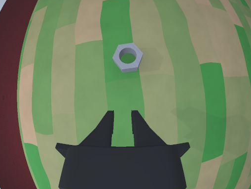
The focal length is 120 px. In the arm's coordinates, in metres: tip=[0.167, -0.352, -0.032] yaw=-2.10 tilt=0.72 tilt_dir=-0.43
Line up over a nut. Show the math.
Nut: pixel (125, 50)
Where the gripper would land if lowered vertically: (125, 108)
Gap right in the picture ≈ 0.003 m
Gap up in the picture ≈ 0.088 m
Picture right, in the arm's axes = (cos(yaw), sin(yaw)) = (cos(-2.10), sin(-2.10)) = (-0.505, -0.863)
Picture up, in the arm's axes = (-sin(yaw), cos(yaw)) = (0.863, -0.505)
Move = gap right × picture right + gap up × picture up = 0.003 × (-0.505, -0.863) + 0.088 × (0.863, -0.505) = (0.074, -0.047) m
New position = tip + move = (0.167, -0.352) + (0.074, -0.047) = (0.241, -0.399) m
Distance to move = √(0.074² + (-0.047)²) = 0.088 m
Already lined up (within 0.02 m)? 0.088 ≥ 0.02, so no
